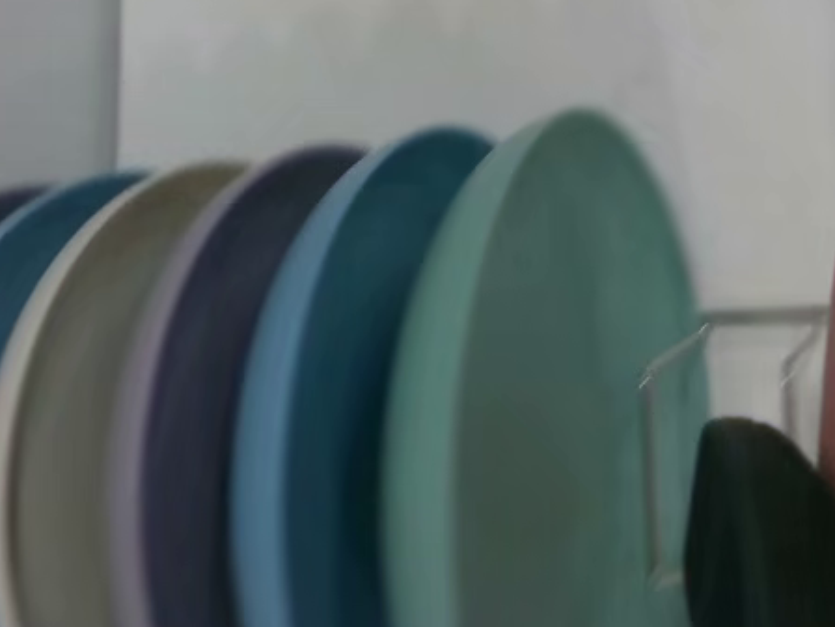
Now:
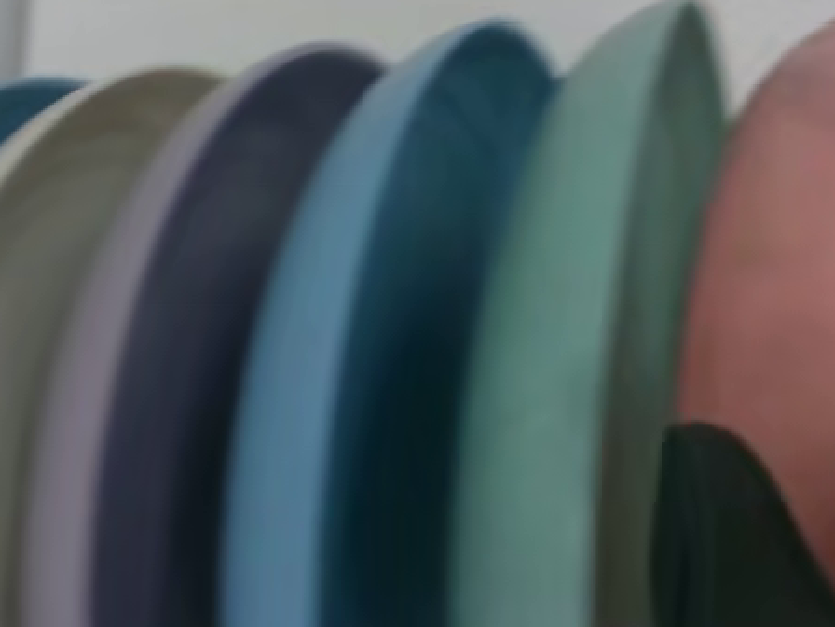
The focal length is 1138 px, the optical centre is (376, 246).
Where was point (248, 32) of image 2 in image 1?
[301, 101]
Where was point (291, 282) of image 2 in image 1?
[264, 336]
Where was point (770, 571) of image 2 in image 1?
on the gripper
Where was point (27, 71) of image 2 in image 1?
[126, 137]
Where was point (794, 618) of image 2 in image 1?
on the gripper
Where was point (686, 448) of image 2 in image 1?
on the gripper
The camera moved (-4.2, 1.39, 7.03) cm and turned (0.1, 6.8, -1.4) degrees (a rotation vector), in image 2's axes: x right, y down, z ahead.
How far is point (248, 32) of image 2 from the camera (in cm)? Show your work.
Same point in image 1: (301, 101)
Lens distortion: small
Corrected for the turn = (301, 101) rotated by (-0.1, -6.8, 1.4) degrees = (167, 97)
Shift in x = 167 - 248 = -81 px
Pixels from centre = 167 - 376 = -209 px
Depth = (focal length · move right - pixels from centre · move ahead) / shift = (1138 · (-4.2) - (-209) · 7.03) / (-81) = (-4779.6 - (-1469.27)) / (-81) = -3310.33 / (-81) = 40.9 cm
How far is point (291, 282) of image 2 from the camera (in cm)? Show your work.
Same point in image 1: (264, 336)
Lens distortion: small
Corrected for the turn = (264, 336) rotated by (-0.1, -6.8, 1.4) degrees = (123, 335)
Shift in x = 123 - 291 = -168 px
Pixels from centre = 123 - 376 = -253 px
Depth = (focal length · move right - pixels from centre · move ahead) / shift = (1138 · (-4.2) - (-253) · 7.03) / (-168) = (-4779.6 - (-1778.59)) / (-168) = -3001.01 / (-168) = 17.9 cm
